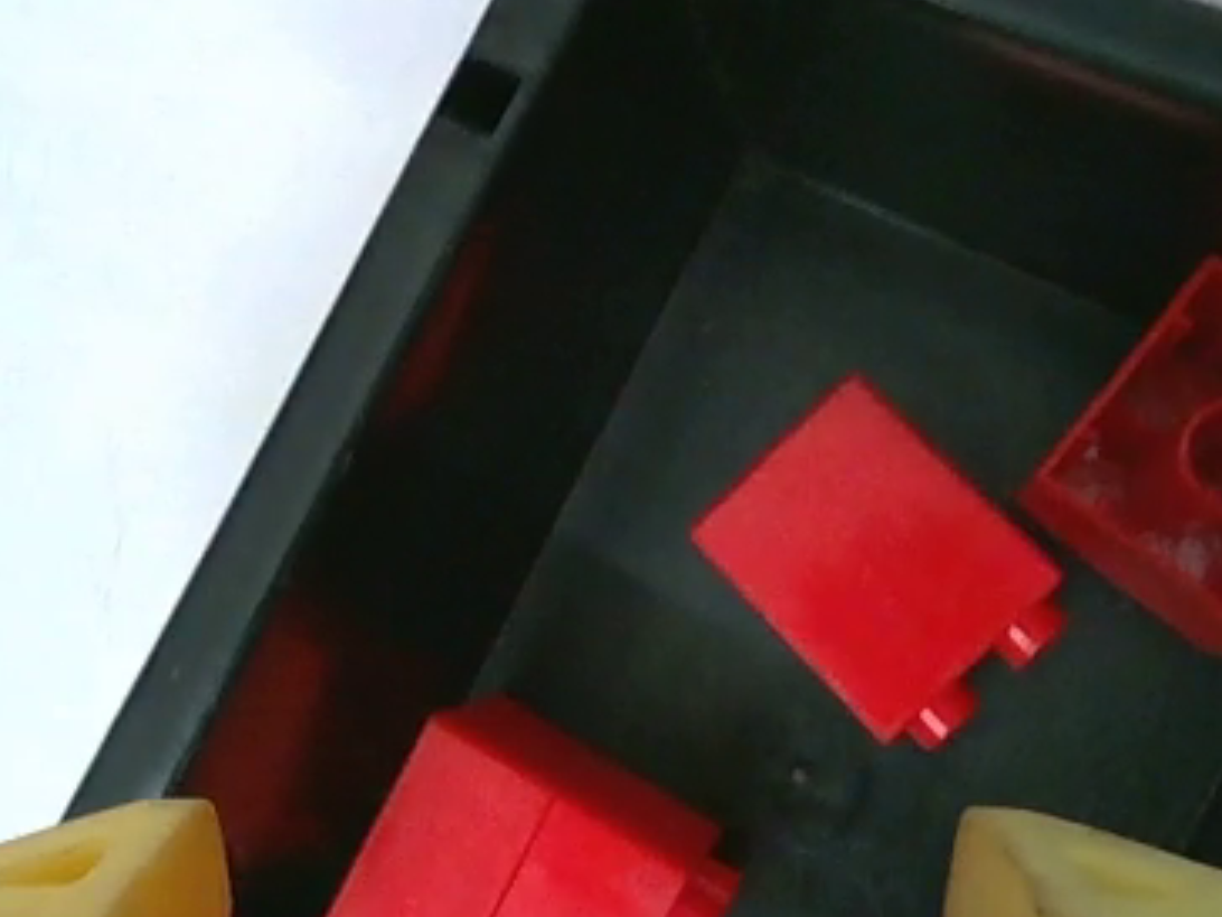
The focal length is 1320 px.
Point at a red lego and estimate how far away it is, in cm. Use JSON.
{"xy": [851, 539], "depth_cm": 17.4}
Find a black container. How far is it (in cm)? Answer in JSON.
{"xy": [783, 129], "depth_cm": 18.3}
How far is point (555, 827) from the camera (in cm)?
16.3
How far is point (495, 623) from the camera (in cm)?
19.7
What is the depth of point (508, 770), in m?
0.17
